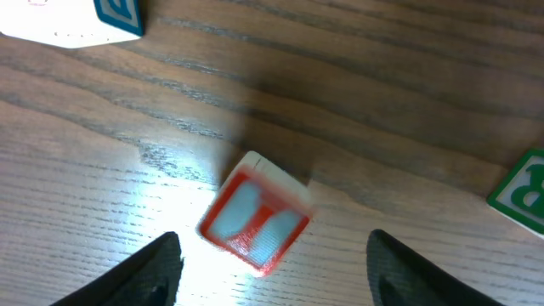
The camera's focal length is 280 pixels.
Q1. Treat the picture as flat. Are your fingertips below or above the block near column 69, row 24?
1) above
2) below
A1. 2)

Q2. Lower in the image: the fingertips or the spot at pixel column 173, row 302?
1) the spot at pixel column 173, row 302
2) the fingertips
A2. 1)

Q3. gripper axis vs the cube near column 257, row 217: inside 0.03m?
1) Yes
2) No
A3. 1)

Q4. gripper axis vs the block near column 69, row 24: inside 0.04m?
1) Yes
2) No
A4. 2)

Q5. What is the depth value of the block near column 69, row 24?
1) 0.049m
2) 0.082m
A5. 2)

